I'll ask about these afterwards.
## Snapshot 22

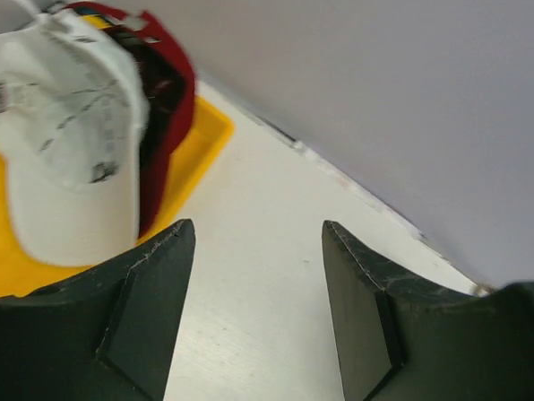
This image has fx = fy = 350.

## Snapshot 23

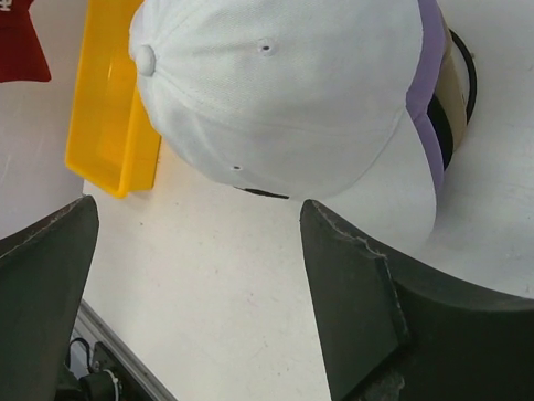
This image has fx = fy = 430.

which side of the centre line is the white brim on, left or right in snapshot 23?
Right.
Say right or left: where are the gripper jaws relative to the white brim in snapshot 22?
Right.
